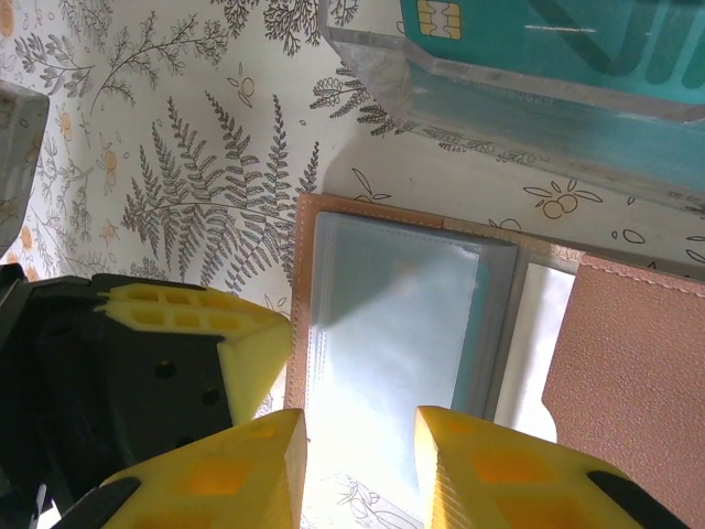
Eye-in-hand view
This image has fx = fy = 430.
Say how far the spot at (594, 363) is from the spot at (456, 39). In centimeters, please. ~8.5cm
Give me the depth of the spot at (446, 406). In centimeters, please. ~13.2cm
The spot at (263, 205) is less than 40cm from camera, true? yes
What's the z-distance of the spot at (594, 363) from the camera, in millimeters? ~105mm
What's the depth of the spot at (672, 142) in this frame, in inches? ~3.4in
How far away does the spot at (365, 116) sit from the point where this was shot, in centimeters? ~14.7cm
